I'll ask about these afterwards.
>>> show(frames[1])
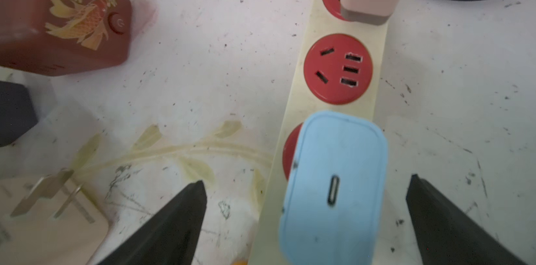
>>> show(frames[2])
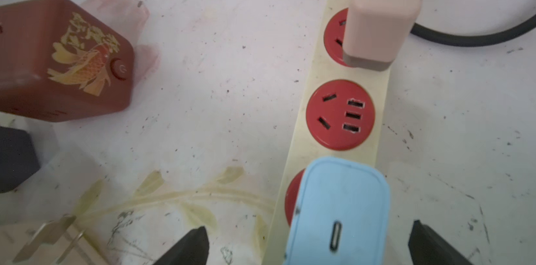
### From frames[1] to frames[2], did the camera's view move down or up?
Up

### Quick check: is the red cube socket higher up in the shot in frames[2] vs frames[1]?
No

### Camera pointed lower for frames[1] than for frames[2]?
Yes

